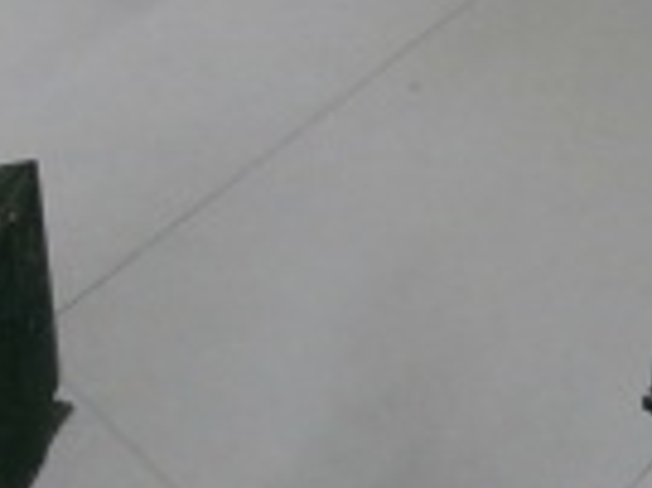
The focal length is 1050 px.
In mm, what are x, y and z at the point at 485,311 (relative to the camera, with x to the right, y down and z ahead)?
(28, 12, 184)

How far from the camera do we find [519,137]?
0.687ft

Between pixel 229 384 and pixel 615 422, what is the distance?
0.211 ft

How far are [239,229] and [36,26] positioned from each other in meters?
0.071

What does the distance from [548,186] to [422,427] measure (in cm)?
5.8

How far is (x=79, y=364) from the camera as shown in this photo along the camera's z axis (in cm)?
17.6

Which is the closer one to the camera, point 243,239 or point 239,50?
point 243,239

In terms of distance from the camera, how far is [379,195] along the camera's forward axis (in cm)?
20.0

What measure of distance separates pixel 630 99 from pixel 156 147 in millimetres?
95

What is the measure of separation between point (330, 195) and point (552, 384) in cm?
5.5

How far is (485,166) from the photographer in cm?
20.5

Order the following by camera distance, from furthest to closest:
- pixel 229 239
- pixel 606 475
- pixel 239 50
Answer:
pixel 239 50 > pixel 229 239 > pixel 606 475

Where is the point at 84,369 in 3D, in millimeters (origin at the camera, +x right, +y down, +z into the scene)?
(-41, 22, 176)

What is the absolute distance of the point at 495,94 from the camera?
0.216m

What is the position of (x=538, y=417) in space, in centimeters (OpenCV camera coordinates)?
(3.5, 2.9, 17.2)

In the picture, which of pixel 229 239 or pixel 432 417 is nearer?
pixel 432 417

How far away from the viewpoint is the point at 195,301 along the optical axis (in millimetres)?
184

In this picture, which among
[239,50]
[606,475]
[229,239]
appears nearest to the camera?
[606,475]

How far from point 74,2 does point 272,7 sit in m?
0.043

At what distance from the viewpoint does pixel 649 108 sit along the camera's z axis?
21.5 centimetres

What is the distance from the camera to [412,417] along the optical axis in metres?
0.172

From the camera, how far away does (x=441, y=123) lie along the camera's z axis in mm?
211

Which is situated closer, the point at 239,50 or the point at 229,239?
the point at 229,239
